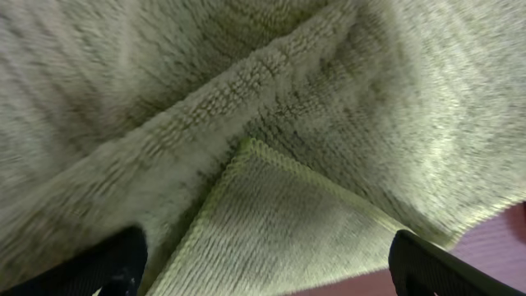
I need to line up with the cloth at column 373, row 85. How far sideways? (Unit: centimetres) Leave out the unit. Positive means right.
+4.6
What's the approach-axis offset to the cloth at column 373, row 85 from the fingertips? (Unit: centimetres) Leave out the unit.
4.1
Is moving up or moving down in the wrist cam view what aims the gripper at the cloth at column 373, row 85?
up
